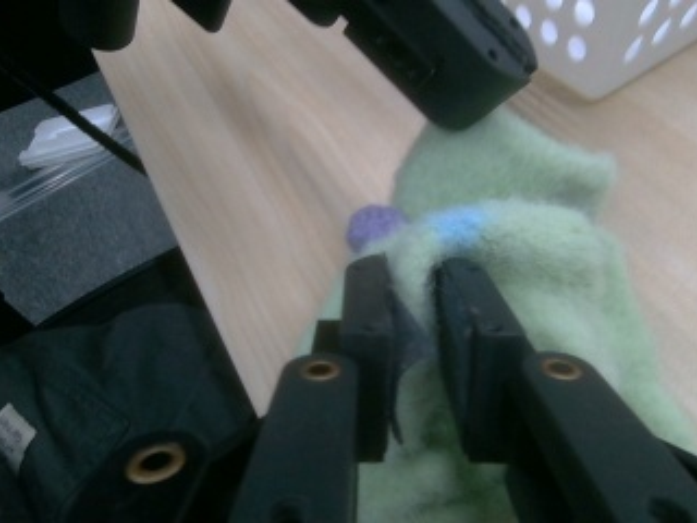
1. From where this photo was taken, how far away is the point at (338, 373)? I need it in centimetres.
7 centimetres
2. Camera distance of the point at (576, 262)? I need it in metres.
0.09 metres
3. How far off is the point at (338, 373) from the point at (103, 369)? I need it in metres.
0.27 metres
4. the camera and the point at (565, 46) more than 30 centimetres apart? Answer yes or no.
No
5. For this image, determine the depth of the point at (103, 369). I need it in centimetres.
29 centimetres
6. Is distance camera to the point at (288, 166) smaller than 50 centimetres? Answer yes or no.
Yes
